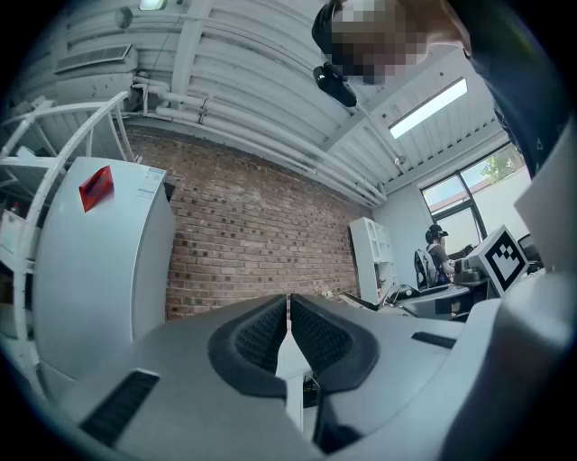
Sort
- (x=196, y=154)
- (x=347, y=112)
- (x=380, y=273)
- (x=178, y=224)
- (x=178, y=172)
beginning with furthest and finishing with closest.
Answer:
(x=380, y=273)
(x=347, y=112)
(x=196, y=154)
(x=178, y=172)
(x=178, y=224)

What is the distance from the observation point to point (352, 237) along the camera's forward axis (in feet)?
7.219

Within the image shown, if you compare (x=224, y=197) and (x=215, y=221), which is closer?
(x=215, y=221)

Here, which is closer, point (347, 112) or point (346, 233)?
point (347, 112)

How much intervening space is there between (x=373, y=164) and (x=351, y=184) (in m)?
0.895

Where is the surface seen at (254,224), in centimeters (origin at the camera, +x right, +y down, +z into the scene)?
(-33.6, -4.4, 132.0)

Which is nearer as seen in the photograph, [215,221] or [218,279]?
[218,279]

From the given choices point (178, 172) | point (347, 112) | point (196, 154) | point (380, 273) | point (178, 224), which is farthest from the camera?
point (380, 273)

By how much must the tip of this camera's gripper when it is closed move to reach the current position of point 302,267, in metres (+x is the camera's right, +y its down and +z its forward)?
(0.143, 0.378, 1.365)

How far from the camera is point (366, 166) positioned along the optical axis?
256.4 centimetres

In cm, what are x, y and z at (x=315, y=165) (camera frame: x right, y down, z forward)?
(38.6, -94.2, 187.9)

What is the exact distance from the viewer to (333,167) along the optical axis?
2.047 m

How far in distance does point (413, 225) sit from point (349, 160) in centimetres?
208.1

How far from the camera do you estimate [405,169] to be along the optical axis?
2665 millimetres

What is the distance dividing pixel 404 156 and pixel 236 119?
260.9cm

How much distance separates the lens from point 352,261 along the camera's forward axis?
2077 mm

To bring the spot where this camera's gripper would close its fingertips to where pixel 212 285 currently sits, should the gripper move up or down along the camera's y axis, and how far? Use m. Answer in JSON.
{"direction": "down", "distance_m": 0.382}

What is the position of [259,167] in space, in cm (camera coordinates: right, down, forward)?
(-37.5, -77.7, 162.2)

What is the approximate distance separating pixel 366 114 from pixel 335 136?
1.837ft

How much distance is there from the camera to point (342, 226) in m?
2.241

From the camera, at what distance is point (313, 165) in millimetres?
1876

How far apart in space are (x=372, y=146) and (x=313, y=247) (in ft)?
7.320

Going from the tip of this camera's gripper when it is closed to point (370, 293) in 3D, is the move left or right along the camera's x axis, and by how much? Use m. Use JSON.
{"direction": "right", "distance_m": 1.196}

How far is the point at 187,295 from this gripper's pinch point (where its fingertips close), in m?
1.096

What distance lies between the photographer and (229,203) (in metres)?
1.236

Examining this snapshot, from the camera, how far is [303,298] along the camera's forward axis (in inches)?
4.05

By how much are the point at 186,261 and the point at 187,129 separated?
4.887 feet
